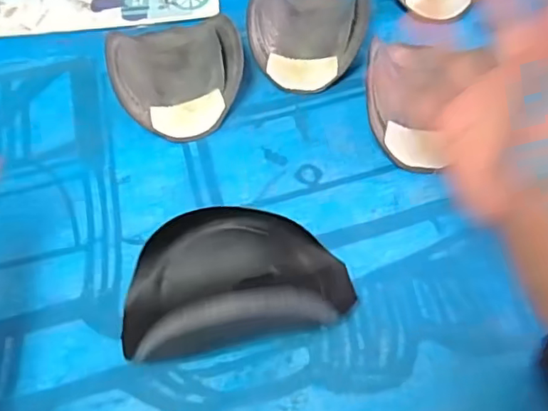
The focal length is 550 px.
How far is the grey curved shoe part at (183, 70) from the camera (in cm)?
49.0
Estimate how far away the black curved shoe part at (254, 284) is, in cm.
36.0
